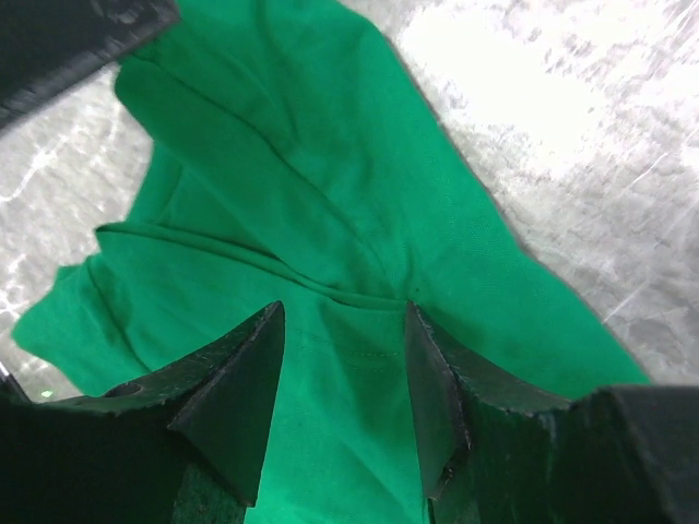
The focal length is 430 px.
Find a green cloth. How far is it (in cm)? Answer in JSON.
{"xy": [307, 185], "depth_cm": 15.4}
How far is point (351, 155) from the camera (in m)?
0.148
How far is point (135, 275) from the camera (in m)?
0.208
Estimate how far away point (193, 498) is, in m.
0.072
